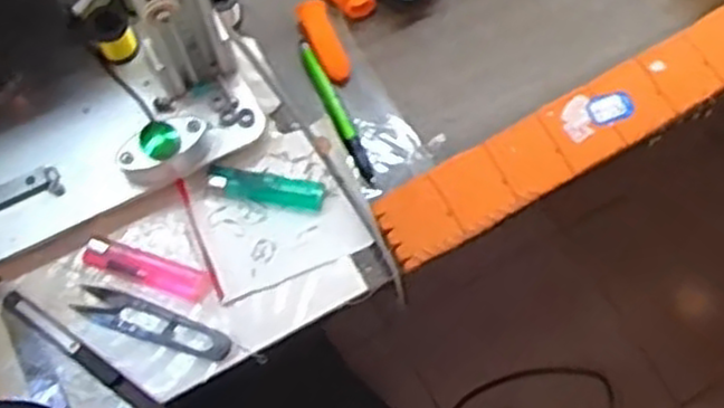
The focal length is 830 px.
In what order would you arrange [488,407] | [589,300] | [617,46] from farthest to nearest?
[589,300]
[488,407]
[617,46]

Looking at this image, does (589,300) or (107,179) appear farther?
(589,300)

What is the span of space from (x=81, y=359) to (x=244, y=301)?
10.5 centimetres

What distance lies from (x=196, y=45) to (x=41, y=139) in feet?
0.413

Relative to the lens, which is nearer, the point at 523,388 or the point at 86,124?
the point at 86,124

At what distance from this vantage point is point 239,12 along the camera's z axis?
624 millimetres

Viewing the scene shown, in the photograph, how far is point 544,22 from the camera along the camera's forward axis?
621mm

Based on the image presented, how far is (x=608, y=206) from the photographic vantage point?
131.5cm

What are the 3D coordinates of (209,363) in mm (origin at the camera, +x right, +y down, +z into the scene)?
(-96, 101, 533)

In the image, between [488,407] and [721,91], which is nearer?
[721,91]

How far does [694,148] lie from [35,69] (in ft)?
3.325

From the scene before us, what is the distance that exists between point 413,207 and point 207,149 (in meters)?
0.143

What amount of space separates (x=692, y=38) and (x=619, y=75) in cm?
6.7

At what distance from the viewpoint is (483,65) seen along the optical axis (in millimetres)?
616

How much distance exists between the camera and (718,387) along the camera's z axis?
3.802ft

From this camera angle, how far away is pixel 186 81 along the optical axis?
22.34 inches

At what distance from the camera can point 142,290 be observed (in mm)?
549

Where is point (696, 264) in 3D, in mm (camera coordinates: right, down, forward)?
(536, 97, 1312)

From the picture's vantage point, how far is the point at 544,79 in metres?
0.616

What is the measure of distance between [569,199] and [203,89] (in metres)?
0.864

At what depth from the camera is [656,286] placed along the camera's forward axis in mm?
1333

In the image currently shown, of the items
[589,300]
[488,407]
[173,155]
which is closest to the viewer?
[173,155]

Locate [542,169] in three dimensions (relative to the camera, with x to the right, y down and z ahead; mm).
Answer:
(124, -24, 565)
